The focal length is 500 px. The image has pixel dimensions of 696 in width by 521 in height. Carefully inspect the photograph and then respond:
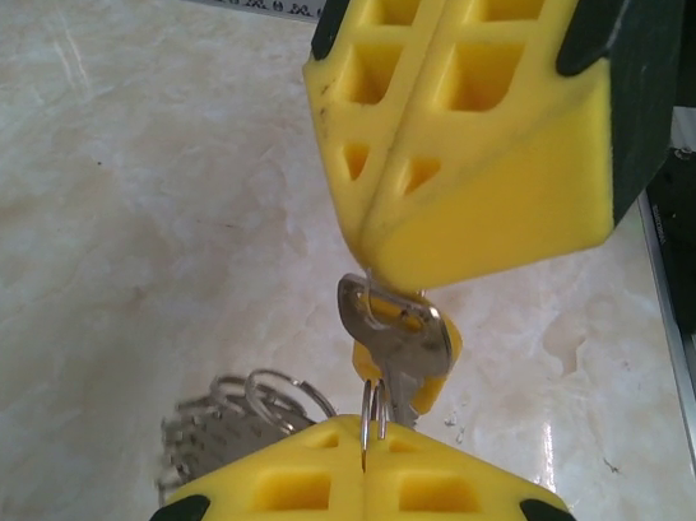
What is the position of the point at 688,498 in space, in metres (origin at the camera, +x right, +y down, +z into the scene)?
(0.193, 0.135, 0.275)

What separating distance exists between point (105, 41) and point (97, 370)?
1.234ft

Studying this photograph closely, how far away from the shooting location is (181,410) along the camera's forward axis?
29.2 cm

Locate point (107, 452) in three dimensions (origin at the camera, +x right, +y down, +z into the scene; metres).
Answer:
(-0.131, 0.105, 0.275)

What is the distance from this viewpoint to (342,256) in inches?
14.44

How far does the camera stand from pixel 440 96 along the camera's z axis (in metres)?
0.071

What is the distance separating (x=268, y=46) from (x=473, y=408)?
422 millimetres

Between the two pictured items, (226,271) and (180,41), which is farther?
(180,41)

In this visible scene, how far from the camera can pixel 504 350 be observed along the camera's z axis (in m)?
0.326

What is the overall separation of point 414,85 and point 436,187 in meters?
0.017

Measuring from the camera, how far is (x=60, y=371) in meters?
0.302

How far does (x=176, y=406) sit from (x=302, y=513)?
255mm

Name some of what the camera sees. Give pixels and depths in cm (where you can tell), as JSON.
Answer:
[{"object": "keyring", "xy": [254, 392]}, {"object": "keys", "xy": [402, 342], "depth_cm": 9.4}, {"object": "marble-patterned table", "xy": [116, 208], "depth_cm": 38.2}]

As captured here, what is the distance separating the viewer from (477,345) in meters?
0.327

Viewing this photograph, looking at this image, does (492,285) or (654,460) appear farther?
(492,285)

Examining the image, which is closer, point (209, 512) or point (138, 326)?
point (209, 512)

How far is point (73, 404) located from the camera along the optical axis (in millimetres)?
290

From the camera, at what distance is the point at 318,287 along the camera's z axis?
0.349m
